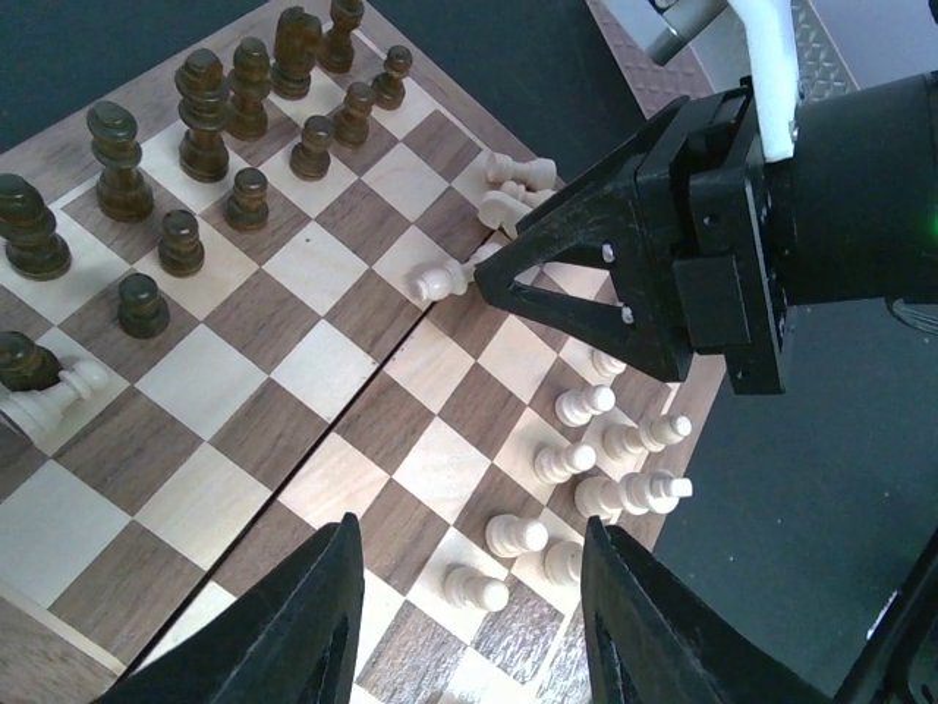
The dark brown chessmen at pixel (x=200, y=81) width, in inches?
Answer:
0.5 inches.
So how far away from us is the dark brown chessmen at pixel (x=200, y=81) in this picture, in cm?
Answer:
17.6 centimeters.
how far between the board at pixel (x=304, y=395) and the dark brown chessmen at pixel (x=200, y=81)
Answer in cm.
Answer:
10.7 centimeters.
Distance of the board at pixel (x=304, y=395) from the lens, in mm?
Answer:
209 millimeters.
